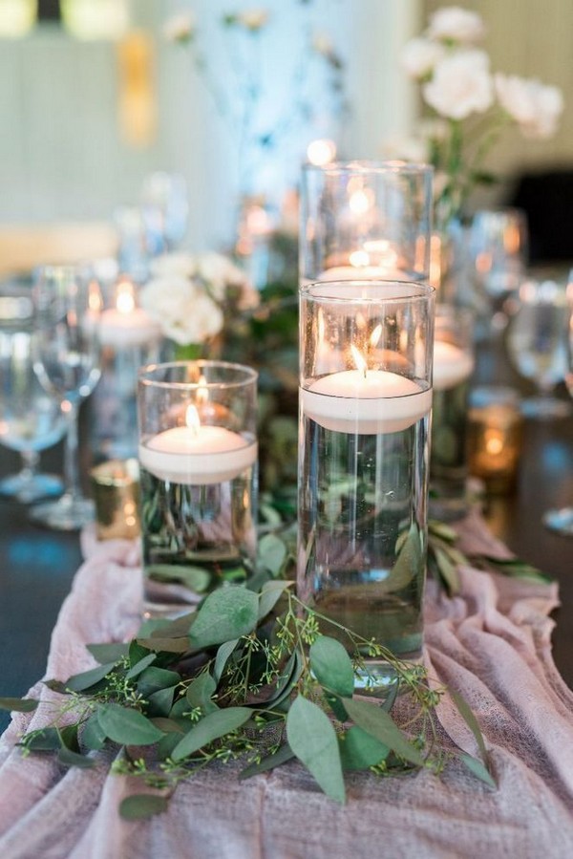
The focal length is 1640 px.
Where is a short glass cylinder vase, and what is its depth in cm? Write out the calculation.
Pixel: (366, 464)
Edges: (363, 281), (369, 691)
Apparent size = sqrt((369 - 363)**2 + (691 - 281)**2) = 410 px
Physical size ~ 24.3 cm
Depth = focal length * physical size / apparent size = 1640 * 24.3 / 410 = 97.2 cm
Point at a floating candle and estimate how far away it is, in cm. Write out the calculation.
Pixel: (197, 453)
Edges: (139, 453), (256, 453)
Apparent size = 256 - 139 = 117 px
Physical size ~ 7.7 cm
Depth = focal length * physical size / apparent size = 1640 * 7.7 / 117 = 107.9 cm
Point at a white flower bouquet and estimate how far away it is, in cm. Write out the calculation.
Pixel: (196, 298)
Edges: (147, 311), (249, 282)
Apparent size = sqrt((249 - 147)**2 + (311 - 282)**2) = 106 px
Physical size ~ 8.4 cm
Depth = focal length * physical size / apparent size = 1640 * 8.4 / 106 = 130.0 cm
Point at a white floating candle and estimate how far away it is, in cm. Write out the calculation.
Pixel: (366, 401)
Edges: (302, 401), (431, 402)
Apparent size = sqrt((431 - 302)**2 + (402 - 401)**2) = 129 px
Physical size ~ 7.6 cm
Depth = focal length * physical size / apparent size = 1640 * 7.6 / 129 = 96.6 cm
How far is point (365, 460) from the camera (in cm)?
96.4
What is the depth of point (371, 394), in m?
0.96
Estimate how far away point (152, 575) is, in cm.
109.9
